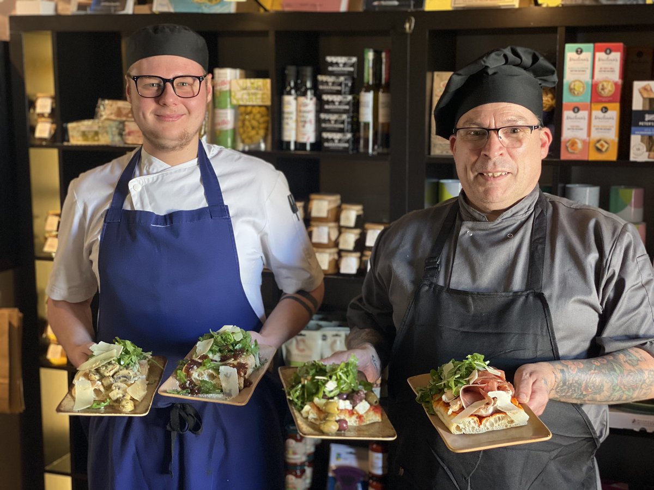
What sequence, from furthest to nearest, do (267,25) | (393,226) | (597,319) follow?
1. (267,25)
2. (393,226)
3. (597,319)

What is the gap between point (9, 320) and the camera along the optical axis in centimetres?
291

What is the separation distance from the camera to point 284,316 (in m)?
2.12

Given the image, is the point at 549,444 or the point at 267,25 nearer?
the point at 549,444

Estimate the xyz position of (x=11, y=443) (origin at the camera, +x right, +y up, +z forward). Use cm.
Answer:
(-139, -88, 323)

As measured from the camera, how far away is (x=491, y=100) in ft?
5.59

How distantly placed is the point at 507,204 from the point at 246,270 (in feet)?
2.51

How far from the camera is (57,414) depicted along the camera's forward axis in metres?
3.44

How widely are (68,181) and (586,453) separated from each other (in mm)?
2343

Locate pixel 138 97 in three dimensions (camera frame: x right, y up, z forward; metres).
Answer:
(-0.52, 0.41, 2.01)

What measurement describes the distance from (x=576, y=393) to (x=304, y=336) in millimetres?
1377

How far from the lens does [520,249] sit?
1712 mm

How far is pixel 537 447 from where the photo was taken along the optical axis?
1653mm

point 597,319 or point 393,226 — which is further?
point 393,226

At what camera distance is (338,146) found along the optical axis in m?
2.76

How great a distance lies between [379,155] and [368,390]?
1232mm

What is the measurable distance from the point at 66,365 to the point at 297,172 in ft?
4.28

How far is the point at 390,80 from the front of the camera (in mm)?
2654

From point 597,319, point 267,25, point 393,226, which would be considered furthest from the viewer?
point 267,25

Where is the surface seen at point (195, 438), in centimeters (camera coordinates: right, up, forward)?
(-35, -51, 194)

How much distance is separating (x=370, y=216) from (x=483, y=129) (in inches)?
59.0

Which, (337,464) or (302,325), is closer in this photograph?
(302,325)

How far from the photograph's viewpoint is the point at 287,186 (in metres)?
2.23
